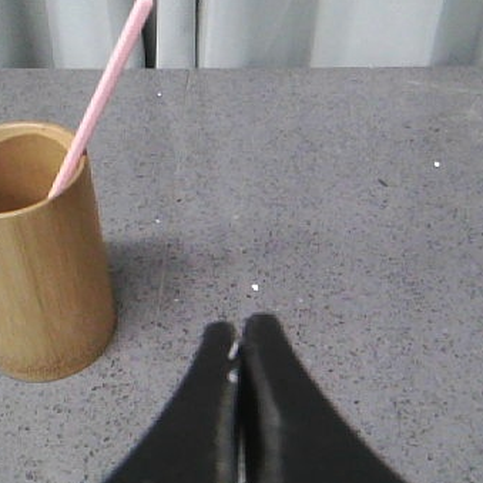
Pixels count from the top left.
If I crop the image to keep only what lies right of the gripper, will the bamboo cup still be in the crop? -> No.
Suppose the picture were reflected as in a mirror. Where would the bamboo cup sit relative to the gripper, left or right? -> Right.
